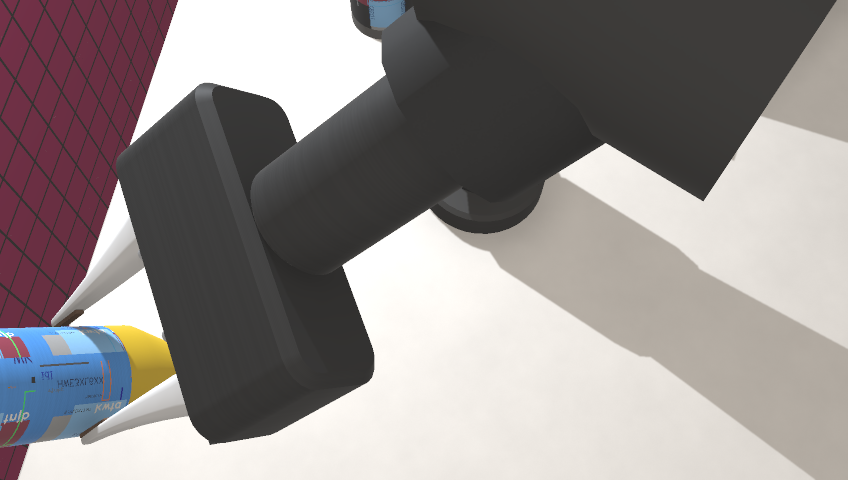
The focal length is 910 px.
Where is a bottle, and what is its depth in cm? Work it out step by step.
Pixel: (73, 378)
Edges: (85, 326), (88, 427)
Span in the image = sqrt((88 - 85)^2 + (427 - 326)^2) = 101 px
Real span ≈ 4.3 cm
Distance from the camera = focal length * real span / span in the image = 910 * 4.3 / 101 = 38.7 cm
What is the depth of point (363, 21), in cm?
90.6
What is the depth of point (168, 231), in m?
0.331
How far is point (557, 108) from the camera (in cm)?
24.9
